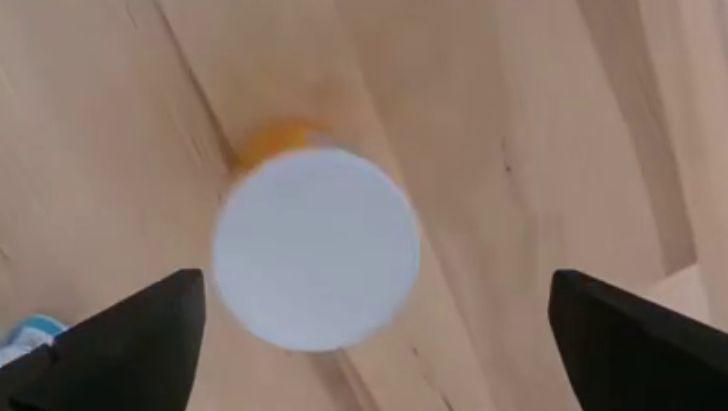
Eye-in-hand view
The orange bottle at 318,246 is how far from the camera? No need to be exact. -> Close to 5 inches.
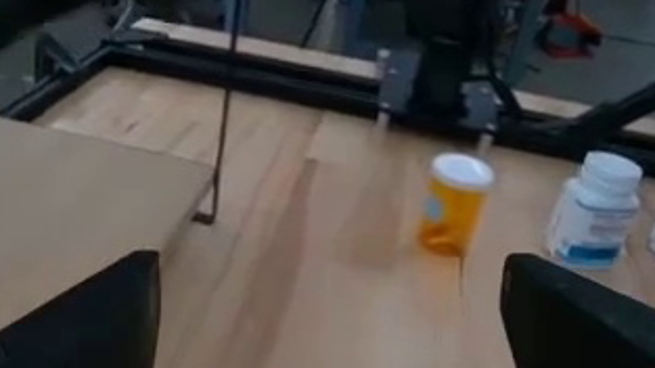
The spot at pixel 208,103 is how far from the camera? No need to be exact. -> Close to 27 inches.
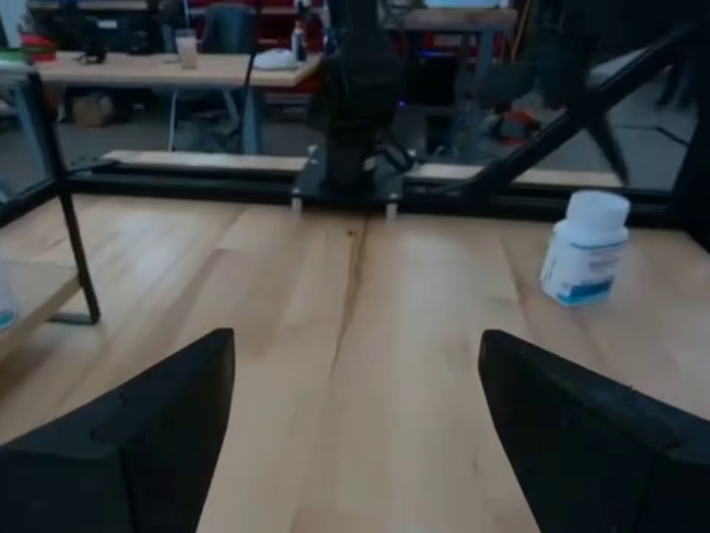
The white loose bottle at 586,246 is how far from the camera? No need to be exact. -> Close to 15 inches.
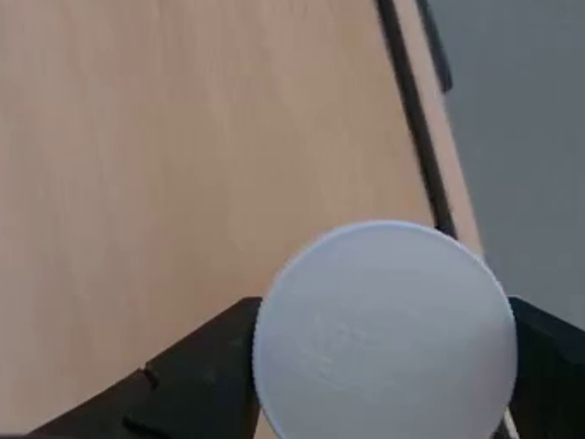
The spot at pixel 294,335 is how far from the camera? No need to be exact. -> Close to 4 inches.
